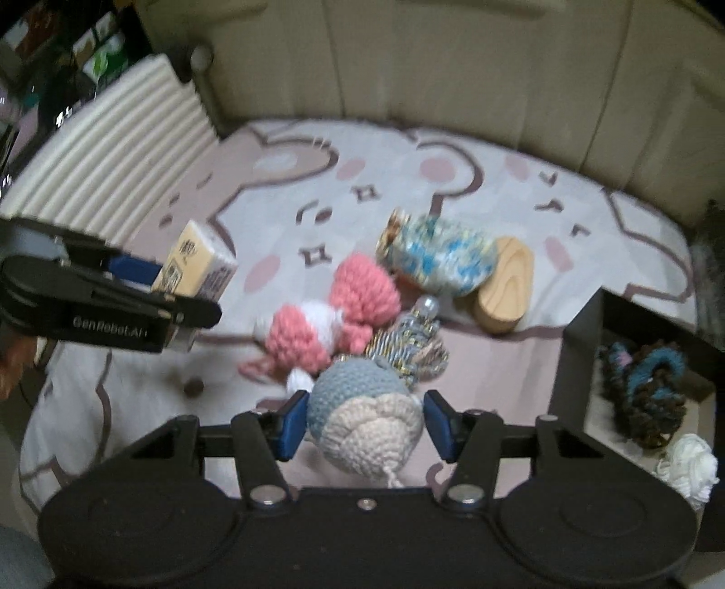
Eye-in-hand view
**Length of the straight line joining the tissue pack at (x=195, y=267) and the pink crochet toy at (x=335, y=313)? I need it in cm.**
10.2cm

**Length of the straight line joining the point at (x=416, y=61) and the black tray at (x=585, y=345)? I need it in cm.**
36.2cm

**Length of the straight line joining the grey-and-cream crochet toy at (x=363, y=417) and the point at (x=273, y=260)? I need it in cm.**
25.2cm

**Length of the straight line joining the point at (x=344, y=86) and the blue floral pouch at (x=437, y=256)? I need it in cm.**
32.2cm

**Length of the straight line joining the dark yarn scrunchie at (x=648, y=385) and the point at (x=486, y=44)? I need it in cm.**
37.0cm

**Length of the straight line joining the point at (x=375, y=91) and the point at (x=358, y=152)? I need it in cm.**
9.7cm

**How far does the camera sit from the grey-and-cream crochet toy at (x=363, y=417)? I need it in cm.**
10.5cm

